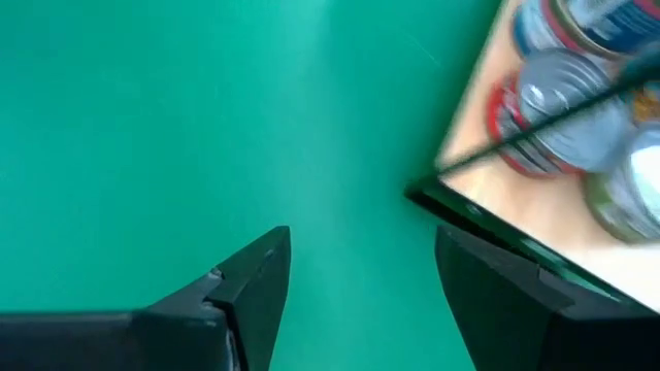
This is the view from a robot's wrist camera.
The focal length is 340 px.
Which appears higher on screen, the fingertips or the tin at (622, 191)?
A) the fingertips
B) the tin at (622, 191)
B
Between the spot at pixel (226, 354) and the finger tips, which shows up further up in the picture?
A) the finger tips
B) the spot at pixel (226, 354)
A
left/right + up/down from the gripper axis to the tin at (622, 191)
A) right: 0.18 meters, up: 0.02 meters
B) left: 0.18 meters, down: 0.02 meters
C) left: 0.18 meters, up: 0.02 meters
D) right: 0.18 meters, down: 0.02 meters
D
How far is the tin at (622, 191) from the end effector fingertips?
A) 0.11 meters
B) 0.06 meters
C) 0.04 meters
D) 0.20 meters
D
